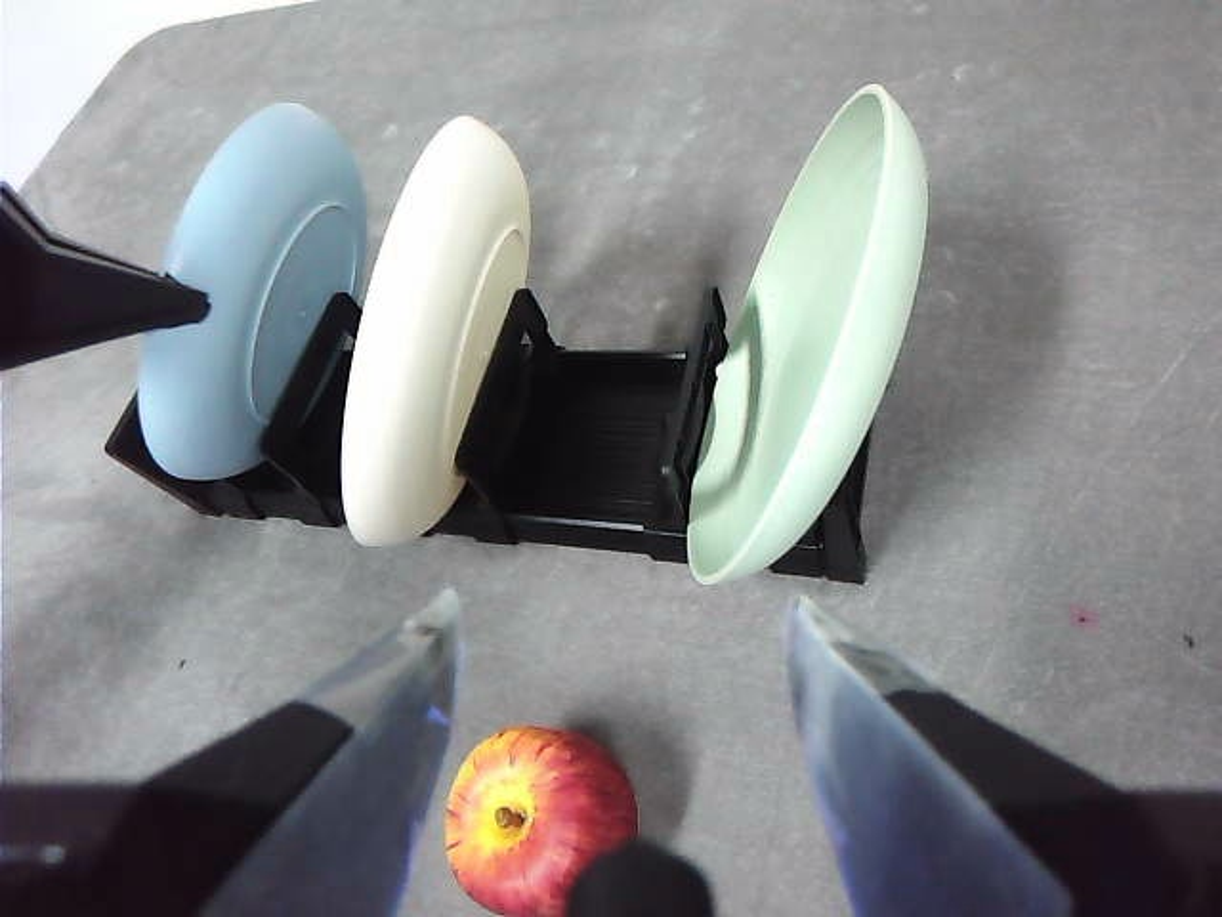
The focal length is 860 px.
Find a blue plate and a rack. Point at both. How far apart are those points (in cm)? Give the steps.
Blue plate: pixel (258, 287), depth ≈ 39.1 cm
Rack: pixel (594, 449), depth ≈ 46.2 cm
Offset across the image ≈ 16.6 cm
Depth offset = 46.2 - 39.1 = 7.1 cm
Total distance = √(offset across the image² + depth offset²) = √(16.6² + 7.1²) = 18.1 cm
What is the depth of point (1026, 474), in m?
0.384
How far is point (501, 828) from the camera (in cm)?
31.8
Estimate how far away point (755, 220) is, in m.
0.515
